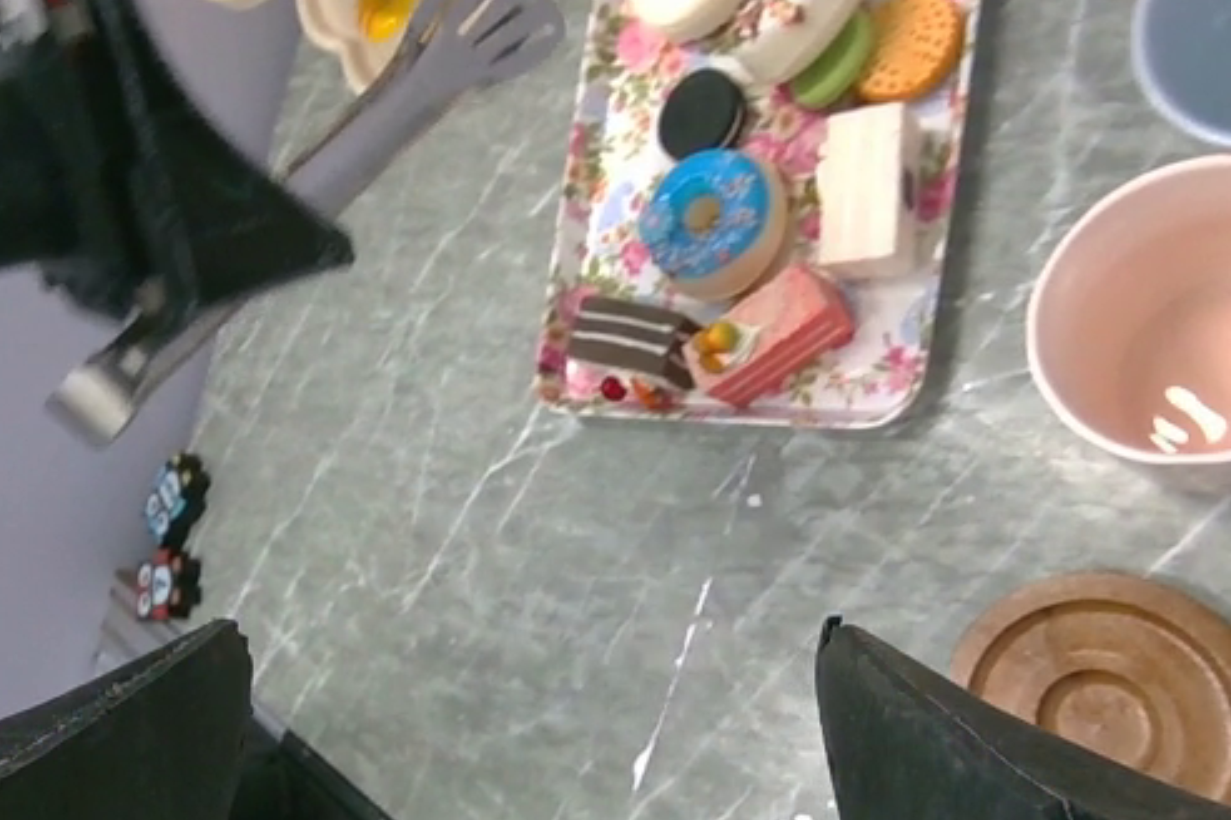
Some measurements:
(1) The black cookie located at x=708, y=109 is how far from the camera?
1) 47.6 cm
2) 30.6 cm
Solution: 1)
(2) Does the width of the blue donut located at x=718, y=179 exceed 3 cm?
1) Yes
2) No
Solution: 1)
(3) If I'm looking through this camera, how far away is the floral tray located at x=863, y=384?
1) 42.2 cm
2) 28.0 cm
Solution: 1)
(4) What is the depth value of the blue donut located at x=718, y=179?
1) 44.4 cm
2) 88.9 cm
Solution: 1)
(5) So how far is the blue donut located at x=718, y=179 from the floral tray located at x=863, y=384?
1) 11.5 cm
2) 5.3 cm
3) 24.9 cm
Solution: 1)
